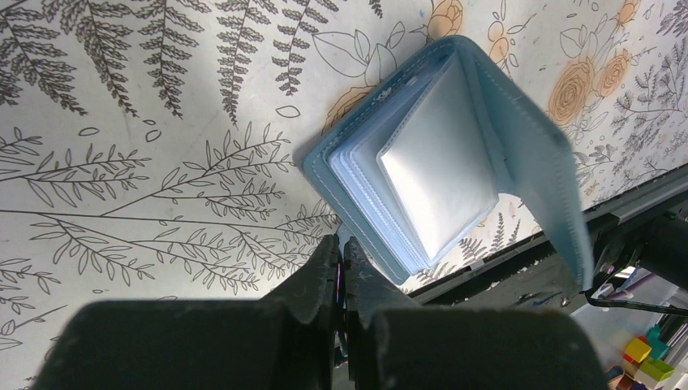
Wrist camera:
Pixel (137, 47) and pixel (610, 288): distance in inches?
20.0
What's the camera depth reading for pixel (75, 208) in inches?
4.3
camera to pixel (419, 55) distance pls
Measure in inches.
5.6
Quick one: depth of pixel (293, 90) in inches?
5.0
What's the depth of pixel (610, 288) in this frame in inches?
16.1
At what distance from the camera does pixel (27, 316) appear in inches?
4.6
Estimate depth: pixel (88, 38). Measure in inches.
3.7
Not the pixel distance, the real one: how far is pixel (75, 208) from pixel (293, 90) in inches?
3.2
